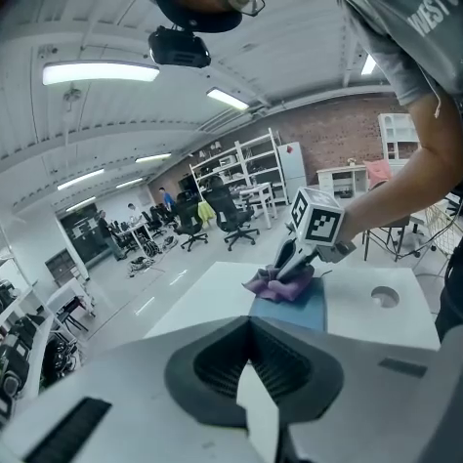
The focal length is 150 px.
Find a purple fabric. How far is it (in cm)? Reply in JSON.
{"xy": [264, 283], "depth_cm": 32.0}
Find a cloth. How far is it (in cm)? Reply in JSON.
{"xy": [205, 212], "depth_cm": 391.1}
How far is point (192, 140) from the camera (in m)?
4.125
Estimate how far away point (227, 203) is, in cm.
204.0
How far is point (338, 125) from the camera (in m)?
2.750
